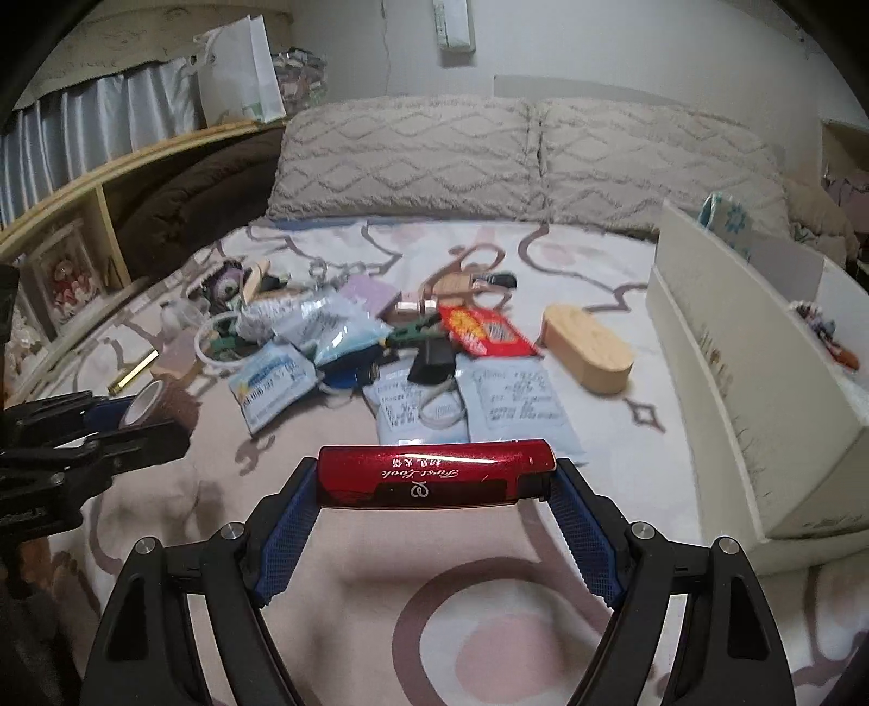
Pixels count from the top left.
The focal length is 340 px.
i wonder if the red lighter at (434,476) is wider than 50 mm
Answer yes or no.

No.

From the wooden oval case at (589,347), how far is the red packet at (485,331)?

79 mm.

Which would the camera see as farther away: the red lighter at (434,476) or the red packet at (485,331)?

The red packet.

